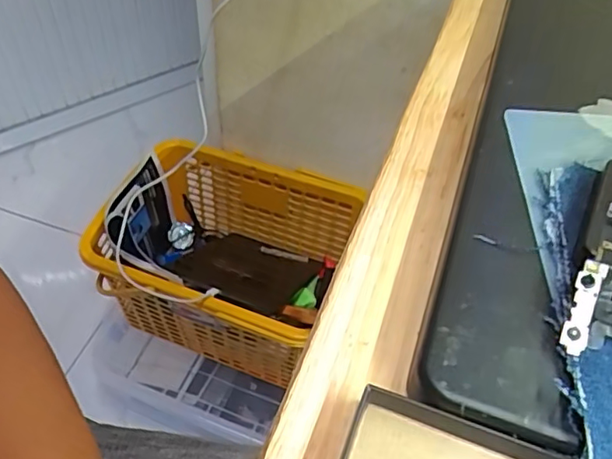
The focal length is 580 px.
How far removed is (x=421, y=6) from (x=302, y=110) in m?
0.197

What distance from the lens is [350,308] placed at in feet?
0.839

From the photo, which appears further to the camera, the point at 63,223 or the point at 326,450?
the point at 63,223

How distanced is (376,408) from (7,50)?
122.9 centimetres

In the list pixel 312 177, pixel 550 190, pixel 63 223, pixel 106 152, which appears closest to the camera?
pixel 550 190

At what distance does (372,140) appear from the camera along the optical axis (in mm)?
706

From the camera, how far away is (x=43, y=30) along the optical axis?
1.205 m

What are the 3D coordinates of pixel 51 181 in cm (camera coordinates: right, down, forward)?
(-56.3, -10.6, 125.2)

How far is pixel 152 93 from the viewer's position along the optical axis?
1.378m

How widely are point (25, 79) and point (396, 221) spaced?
1199mm

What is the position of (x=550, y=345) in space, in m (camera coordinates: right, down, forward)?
(0.090, 0.043, 0.221)

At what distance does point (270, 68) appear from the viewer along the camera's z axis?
68.7cm

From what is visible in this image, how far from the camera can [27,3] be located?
113.3 centimetres

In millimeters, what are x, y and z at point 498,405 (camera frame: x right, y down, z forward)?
(67, 61, 207)

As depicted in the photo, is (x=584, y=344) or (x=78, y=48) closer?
(x=584, y=344)

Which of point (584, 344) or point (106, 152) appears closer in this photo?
point (584, 344)

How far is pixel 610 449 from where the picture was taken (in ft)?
0.629

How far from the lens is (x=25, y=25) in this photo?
3.814 ft

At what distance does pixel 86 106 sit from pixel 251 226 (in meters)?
0.681

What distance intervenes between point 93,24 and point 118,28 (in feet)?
0.213

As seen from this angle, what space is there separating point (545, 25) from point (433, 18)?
193 mm

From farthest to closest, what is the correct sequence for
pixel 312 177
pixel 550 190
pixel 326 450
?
1. pixel 312 177
2. pixel 550 190
3. pixel 326 450

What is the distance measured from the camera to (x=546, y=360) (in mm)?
218
